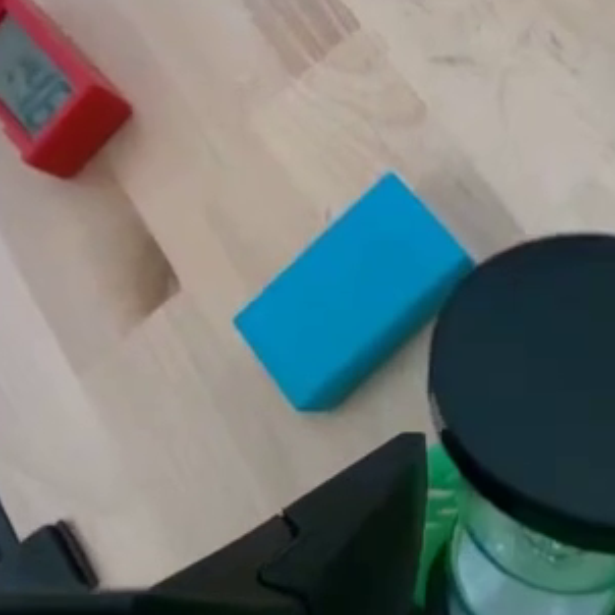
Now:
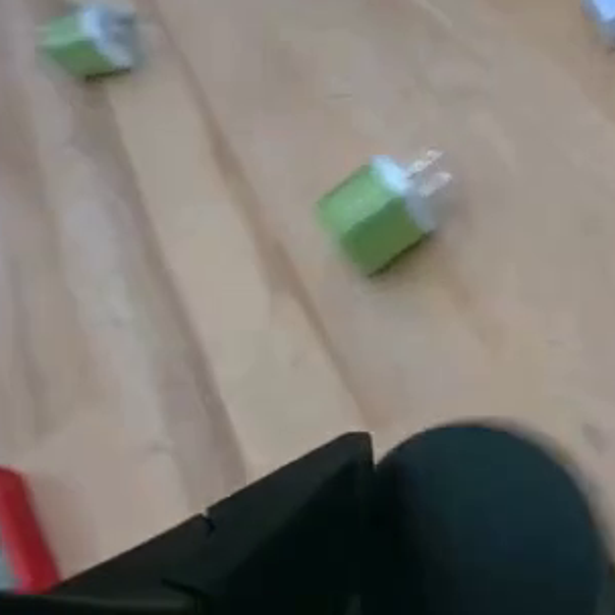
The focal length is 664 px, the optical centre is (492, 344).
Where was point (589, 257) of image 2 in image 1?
out of view
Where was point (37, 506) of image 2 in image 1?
[70, 34]
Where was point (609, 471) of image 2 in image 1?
out of view
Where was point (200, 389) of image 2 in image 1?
out of view
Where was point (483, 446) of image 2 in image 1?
moved
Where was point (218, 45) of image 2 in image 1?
out of view
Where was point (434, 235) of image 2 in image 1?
out of view
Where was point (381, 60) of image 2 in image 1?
out of view
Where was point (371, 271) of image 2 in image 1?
out of view
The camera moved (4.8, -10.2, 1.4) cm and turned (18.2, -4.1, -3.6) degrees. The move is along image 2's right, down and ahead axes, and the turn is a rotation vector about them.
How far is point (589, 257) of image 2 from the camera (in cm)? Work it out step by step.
In image 1: out of view, so can't triangulate
Depth by eye ~ 24.5 cm
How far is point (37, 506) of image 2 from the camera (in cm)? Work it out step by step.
In image 1: (70, 34)
Lens distortion: small
Without the rotation = (70, 34) rotated by (-18.2, 4.1, 3.6) degrees = (179, 251)
Disparity in y = 251 - 506 = -255 px
Pixels from centre = 251 - 344 = -93 px
Depth = (focal length * move down - pixels from centre * move ahead) / disparity = (664 * (-10.2) - (-93) * 1.4) / (-255) = (-6772.8 - (-130.2)) / (-255) = -6642.6 / (-255) = 26.0 cm
